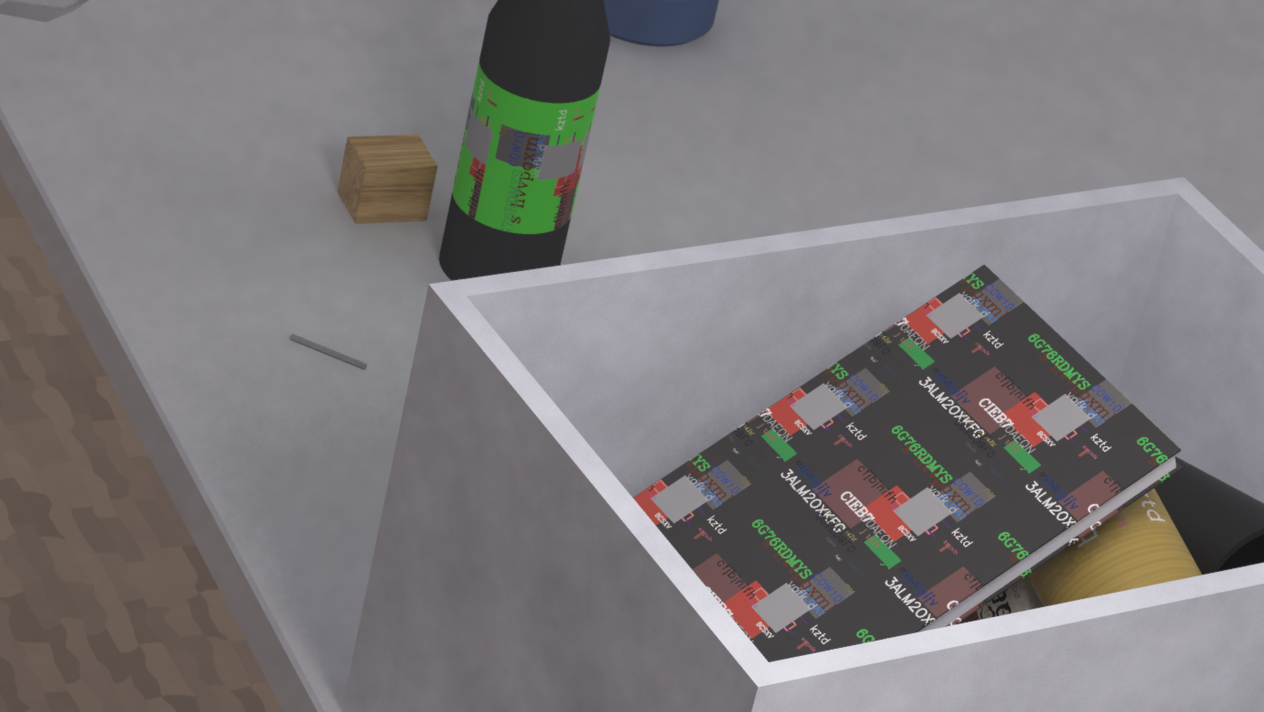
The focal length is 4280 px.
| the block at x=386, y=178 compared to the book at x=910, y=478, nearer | The book |
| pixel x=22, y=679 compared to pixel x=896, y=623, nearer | Pixel x=896, y=623 |
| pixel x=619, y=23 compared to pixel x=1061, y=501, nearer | Pixel x=1061, y=501 |
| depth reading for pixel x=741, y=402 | 181cm |
